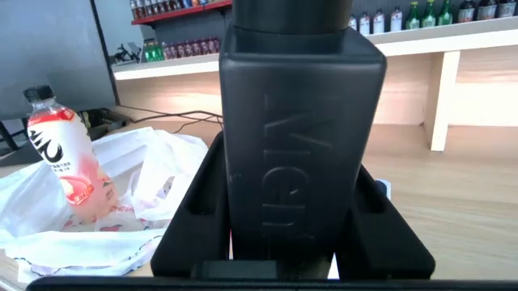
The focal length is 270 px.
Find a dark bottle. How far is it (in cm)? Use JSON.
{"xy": [299, 124], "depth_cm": 6.1}
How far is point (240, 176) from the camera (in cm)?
7.0
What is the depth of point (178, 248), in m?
0.067
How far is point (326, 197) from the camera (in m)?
0.073
